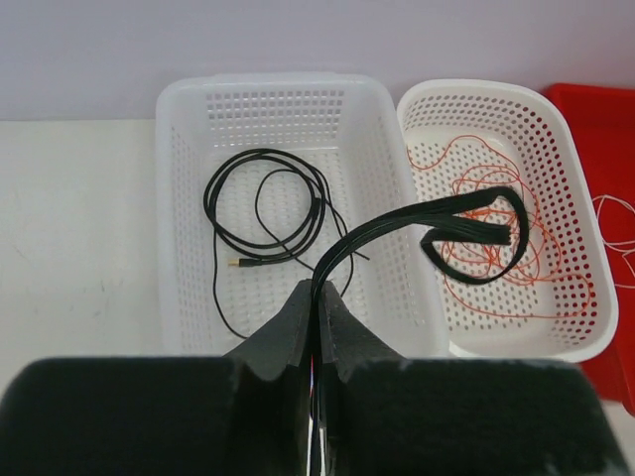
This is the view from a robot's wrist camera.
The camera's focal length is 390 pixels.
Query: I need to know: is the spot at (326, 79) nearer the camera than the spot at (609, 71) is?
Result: Yes.
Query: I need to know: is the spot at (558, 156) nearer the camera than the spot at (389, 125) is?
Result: No.
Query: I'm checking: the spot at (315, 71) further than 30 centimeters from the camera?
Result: Yes.
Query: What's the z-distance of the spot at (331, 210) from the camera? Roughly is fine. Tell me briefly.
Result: About 50 centimeters from the camera.
